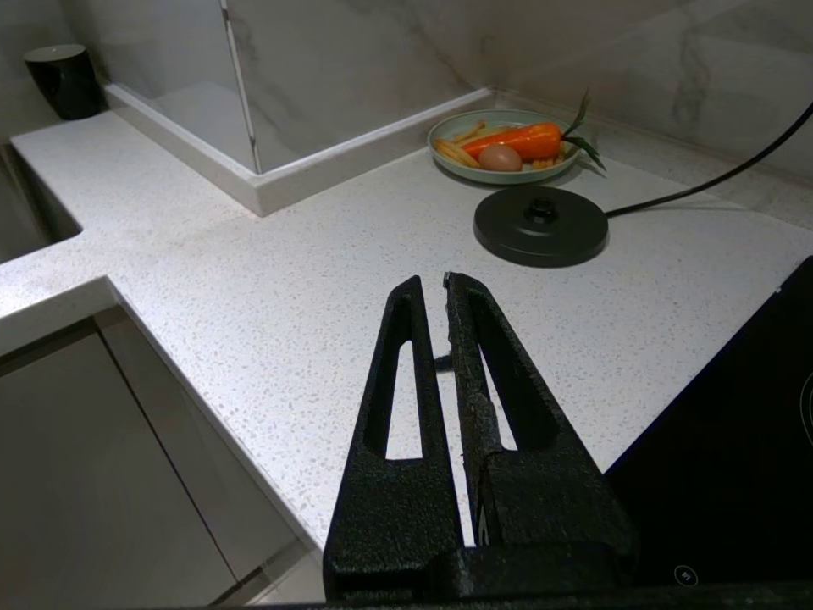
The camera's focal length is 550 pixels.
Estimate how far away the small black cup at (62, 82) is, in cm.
81.1
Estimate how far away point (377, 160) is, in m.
0.69
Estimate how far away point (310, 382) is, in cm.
42.5
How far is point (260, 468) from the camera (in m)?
0.37
